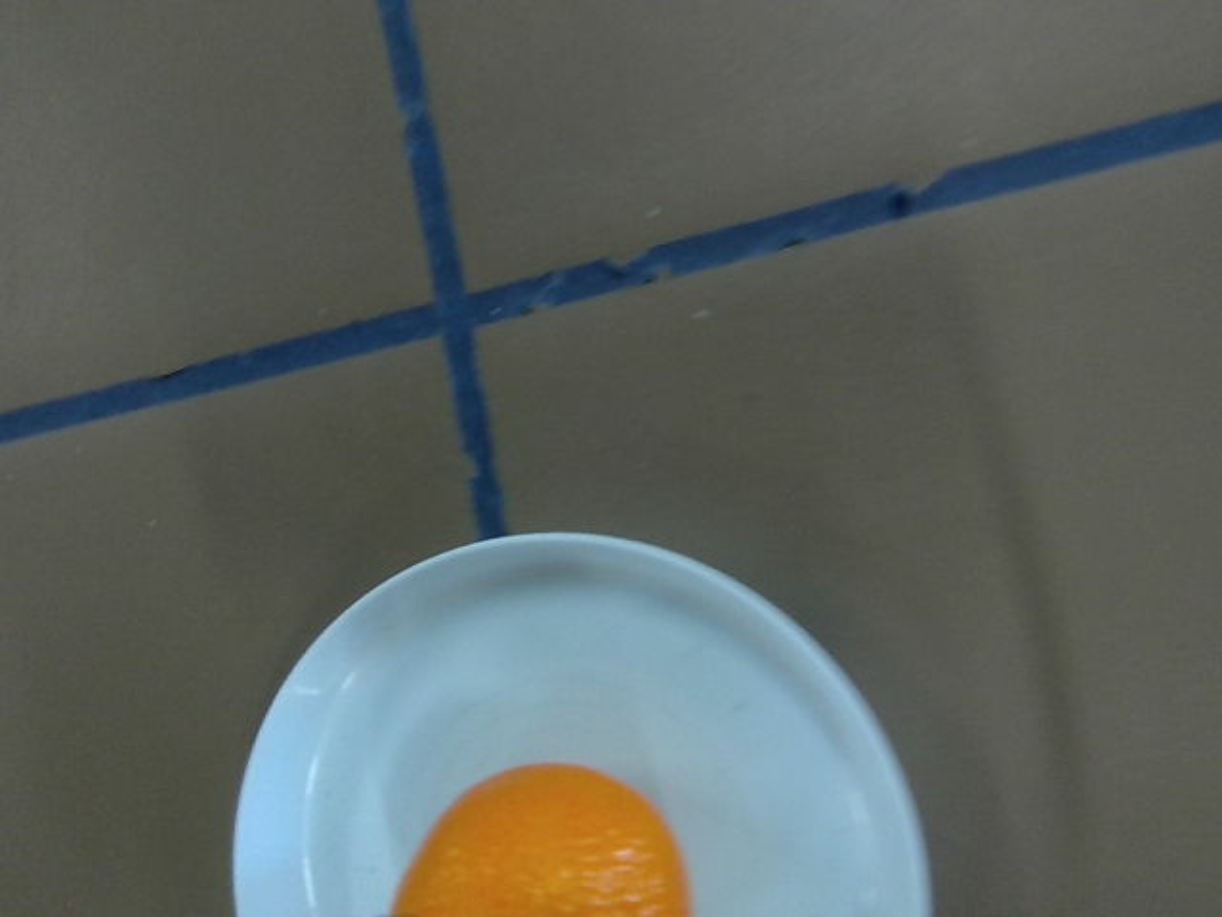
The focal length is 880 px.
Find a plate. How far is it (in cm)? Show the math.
Pixel: (571, 650)
Edge pixels: (262, 725), (877, 725)
Apparent size = 877 - 262 = 615 px
True size ~ 16.9 cm
Depth = focal length * true size / apparent size = 880 * 16.9 / 615 = 24.2 cm
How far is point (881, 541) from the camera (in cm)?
23.6
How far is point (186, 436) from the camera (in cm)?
27.8
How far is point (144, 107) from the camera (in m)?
0.282
